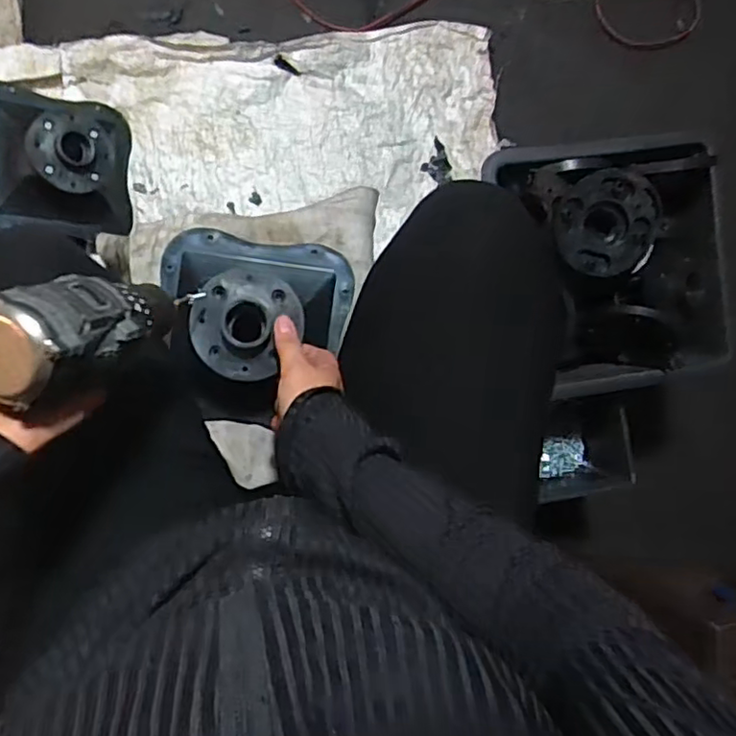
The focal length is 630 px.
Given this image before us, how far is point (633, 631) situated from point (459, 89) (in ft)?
2.532

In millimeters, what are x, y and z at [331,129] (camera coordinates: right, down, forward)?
(-51, -331, 866)

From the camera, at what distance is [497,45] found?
896 millimetres

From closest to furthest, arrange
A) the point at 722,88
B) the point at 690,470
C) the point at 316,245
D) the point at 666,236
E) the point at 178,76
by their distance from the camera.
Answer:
the point at 316,245, the point at 666,236, the point at 178,76, the point at 690,470, the point at 722,88

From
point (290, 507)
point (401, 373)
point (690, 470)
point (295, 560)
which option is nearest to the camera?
point (295, 560)

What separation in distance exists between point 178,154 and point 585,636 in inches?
29.80

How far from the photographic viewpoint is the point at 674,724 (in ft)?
0.866

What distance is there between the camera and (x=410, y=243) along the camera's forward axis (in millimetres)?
531

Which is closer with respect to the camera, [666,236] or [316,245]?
[316,245]

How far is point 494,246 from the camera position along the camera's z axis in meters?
0.526

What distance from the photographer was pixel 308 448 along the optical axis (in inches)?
17.44

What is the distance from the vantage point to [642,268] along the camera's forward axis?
66.2cm

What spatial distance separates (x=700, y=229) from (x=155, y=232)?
55.8 centimetres

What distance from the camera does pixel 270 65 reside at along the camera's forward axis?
84.4 centimetres

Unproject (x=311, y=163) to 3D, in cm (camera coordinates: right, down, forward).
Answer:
(-7.8, -28.2, 86.2)

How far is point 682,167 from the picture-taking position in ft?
2.068

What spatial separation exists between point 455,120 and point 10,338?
2.471 ft

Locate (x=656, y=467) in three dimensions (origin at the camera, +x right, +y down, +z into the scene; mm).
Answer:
(474, 164, 1065)

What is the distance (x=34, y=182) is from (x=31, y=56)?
0.666 feet

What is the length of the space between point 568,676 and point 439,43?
0.841 meters

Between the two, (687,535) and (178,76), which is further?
(687,535)

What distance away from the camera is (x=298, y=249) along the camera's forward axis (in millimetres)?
609
